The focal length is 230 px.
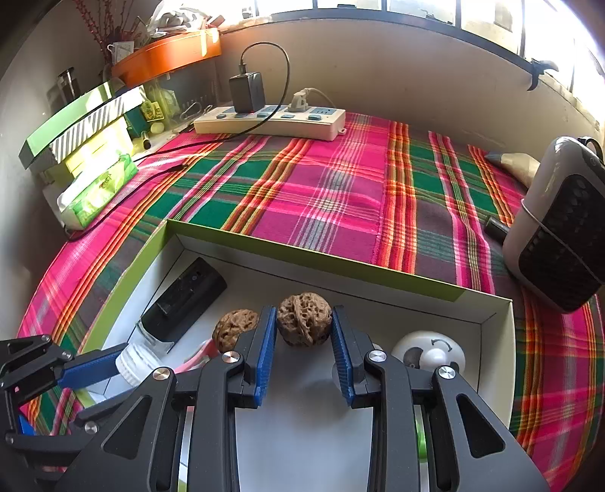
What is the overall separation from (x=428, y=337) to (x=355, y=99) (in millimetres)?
451

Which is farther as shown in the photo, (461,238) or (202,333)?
(461,238)

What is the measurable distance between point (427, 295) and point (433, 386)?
6.6cm

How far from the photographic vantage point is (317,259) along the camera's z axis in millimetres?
127

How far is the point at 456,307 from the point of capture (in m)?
0.116

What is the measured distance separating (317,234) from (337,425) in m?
0.133

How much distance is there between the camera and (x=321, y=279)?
140 mm

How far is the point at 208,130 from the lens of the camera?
0.336 m

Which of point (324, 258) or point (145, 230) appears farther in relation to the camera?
point (145, 230)

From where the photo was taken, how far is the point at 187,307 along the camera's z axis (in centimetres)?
12.6

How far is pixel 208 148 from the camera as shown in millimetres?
303

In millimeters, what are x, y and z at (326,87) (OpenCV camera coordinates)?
(53, -338, 386)

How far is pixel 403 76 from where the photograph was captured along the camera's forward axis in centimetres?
30.6

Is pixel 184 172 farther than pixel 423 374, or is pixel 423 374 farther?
pixel 184 172

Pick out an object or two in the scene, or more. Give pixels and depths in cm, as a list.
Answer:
- walnut [304,318]: 10.7 cm

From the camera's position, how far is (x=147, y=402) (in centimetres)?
5.1

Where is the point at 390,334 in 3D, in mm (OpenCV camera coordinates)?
(54, 48, 126)

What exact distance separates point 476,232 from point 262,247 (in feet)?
0.615
